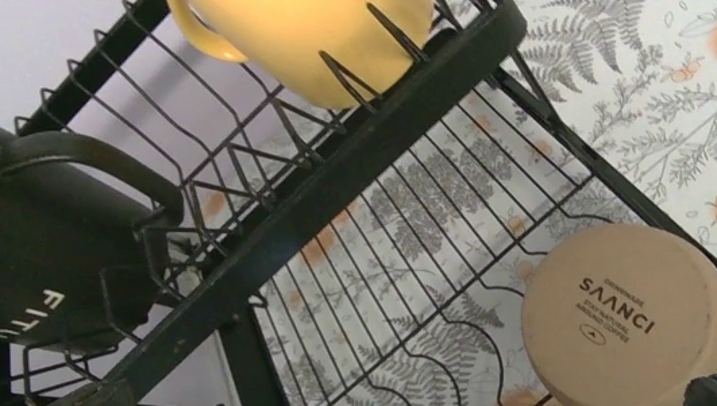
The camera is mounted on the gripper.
3D distance between the surface at column 581, row 220 and the surface at column 22, row 176 (inches): 12.6
the surface at column 702, row 139 → the surface at column 105, row 290 length (inches): 13.9
viewer distance to the surface at column 462, row 209 (inches): 17.6
the surface at column 105, row 290 range from camera (inches): 10.4
farther from camera (the surface at column 22, row 176 vs the surface at column 702, row 139): surface at column 702, row 139
